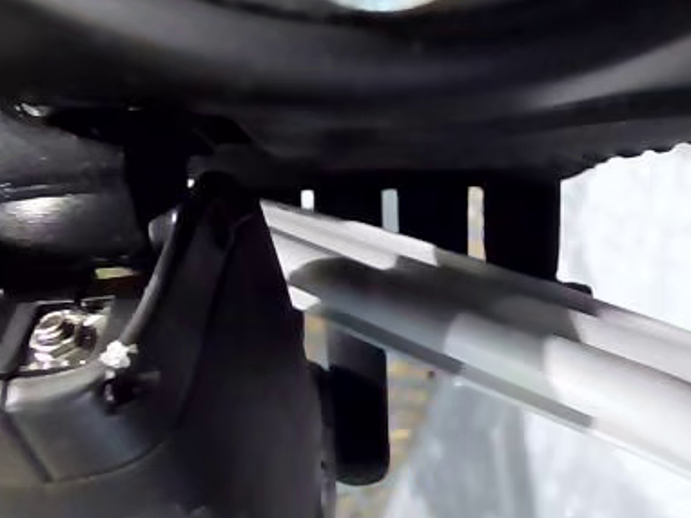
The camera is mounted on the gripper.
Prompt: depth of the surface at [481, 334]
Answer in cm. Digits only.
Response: 8.2

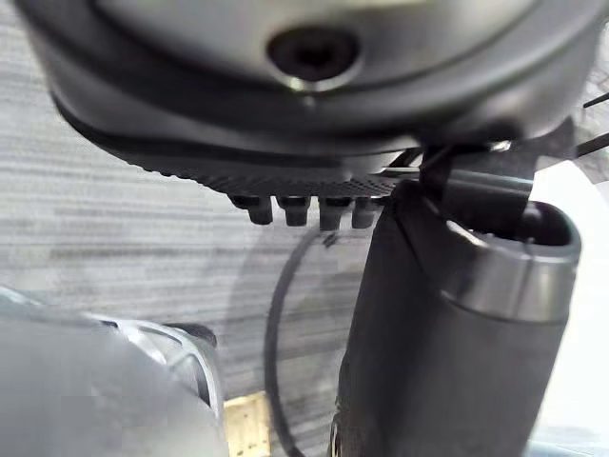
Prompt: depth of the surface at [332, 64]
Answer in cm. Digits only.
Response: 4.2

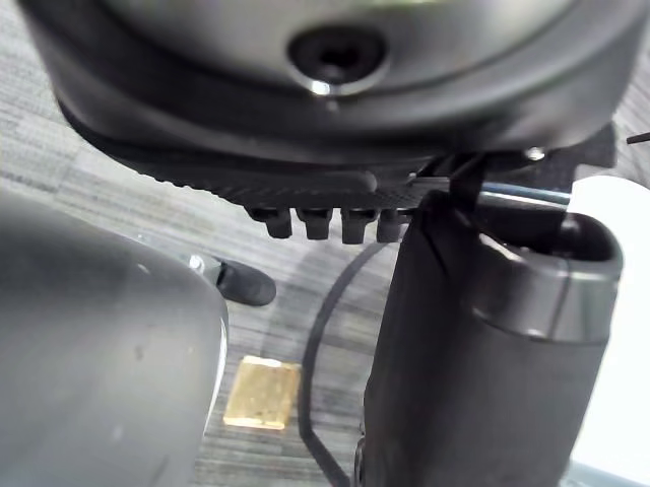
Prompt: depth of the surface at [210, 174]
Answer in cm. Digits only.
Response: 6.9

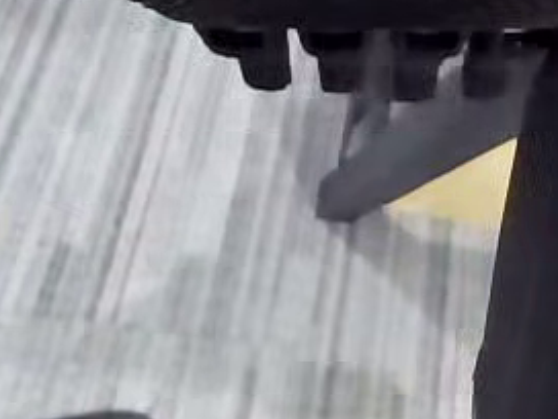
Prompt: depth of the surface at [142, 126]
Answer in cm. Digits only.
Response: 65.4

